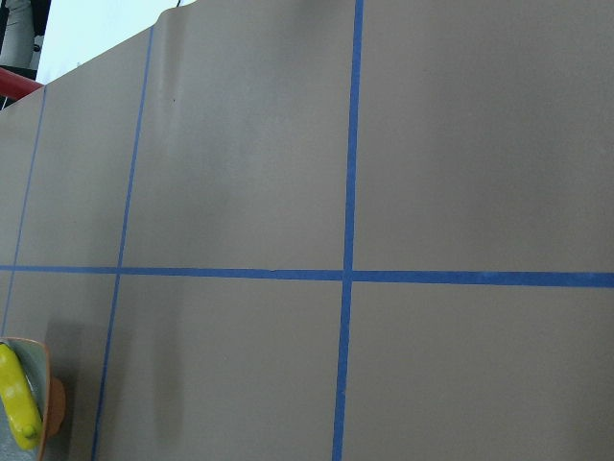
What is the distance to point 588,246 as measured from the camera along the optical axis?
30.1cm

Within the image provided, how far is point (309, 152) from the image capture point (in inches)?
18.40

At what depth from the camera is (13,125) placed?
104.2cm

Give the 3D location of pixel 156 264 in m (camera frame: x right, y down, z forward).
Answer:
(-0.204, 0.048, 0.599)

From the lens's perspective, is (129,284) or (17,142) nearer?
(129,284)

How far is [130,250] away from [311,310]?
1.116ft

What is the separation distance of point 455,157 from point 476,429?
0.696 ft

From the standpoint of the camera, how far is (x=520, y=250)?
1.072 feet

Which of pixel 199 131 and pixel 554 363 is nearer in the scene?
pixel 554 363

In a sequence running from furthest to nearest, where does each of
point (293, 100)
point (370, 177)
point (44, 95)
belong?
1. point (44, 95)
2. point (293, 100)
3. point (370, 177)

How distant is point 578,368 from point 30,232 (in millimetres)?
940

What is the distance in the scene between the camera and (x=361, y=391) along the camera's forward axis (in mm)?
385

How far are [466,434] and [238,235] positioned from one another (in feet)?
1.006

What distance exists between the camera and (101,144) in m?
0.756

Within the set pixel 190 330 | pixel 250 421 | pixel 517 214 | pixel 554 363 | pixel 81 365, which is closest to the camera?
pixel 554 363

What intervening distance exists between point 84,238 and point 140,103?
0.796 feet

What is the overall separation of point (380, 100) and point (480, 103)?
96mm

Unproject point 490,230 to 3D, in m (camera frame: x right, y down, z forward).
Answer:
(0.142, 0.001, 0.342)

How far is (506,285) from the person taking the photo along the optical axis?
32.9 centimetres

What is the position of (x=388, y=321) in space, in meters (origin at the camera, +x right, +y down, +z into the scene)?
(0.070, 0.080, 0.381)

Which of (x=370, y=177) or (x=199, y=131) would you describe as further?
(x=199, y=131)

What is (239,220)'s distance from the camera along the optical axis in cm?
51.5

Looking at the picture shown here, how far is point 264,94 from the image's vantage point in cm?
52.5
